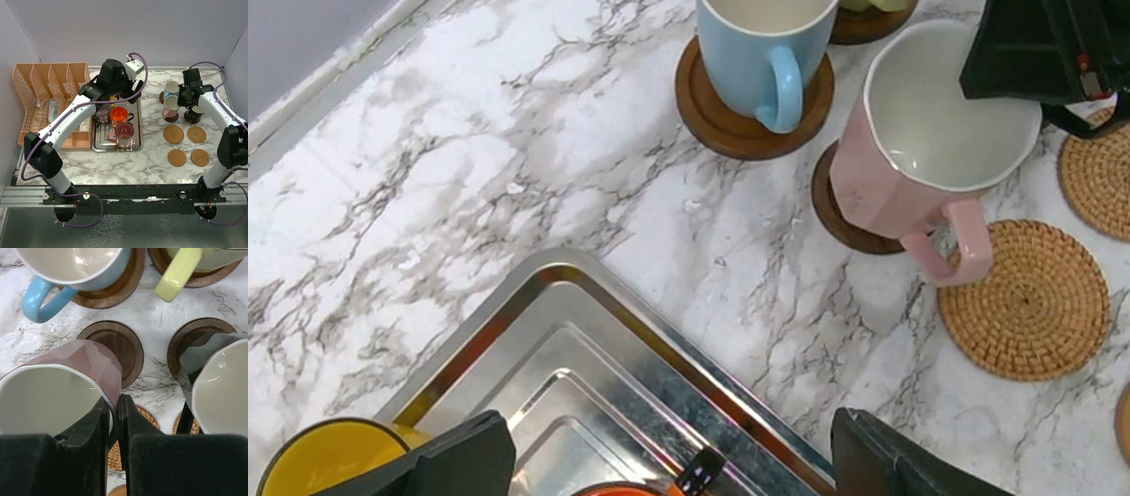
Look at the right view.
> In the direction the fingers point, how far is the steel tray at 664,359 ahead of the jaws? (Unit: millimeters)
178 millimeters.
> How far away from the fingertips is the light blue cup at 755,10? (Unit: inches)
14.1 inches.
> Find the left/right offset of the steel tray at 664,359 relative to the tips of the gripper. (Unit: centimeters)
1.5 centimeters to the left.
